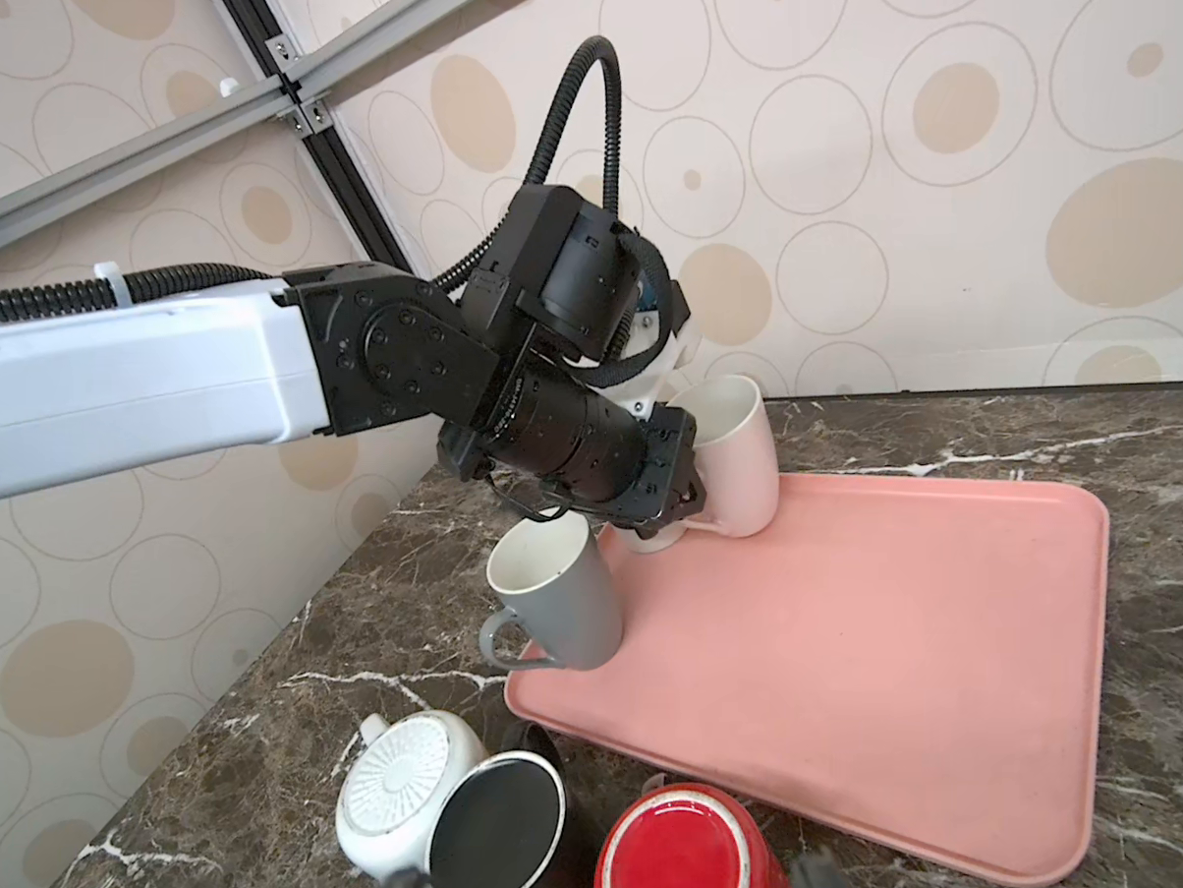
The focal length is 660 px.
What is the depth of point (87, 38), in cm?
61.7
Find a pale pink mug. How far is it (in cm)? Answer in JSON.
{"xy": [736, 455], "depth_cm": 46.9}
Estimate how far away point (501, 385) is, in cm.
31.4
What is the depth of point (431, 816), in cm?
36.6
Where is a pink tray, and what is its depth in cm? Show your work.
Position in the image: (895, 671)
Edge pixels: (611, 659), (1101, 688)
Apparent size = √((1101 - 611)² + (688 - 659)²) = 491 px
True size ≈ 30.5 cm
Distance = focal length × true size / apparent size = 660 × 30.5 / 491 = 41.0 cm
